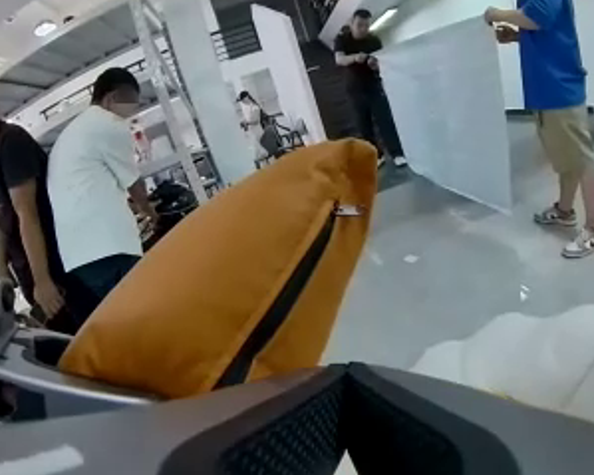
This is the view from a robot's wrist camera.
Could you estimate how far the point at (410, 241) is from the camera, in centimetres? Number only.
188.0
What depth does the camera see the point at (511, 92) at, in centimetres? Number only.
301.1
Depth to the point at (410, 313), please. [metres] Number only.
1.289
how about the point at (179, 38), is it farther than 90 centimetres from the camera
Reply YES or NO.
YES
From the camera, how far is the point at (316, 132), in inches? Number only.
152.8
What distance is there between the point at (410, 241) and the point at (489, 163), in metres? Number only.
0.713
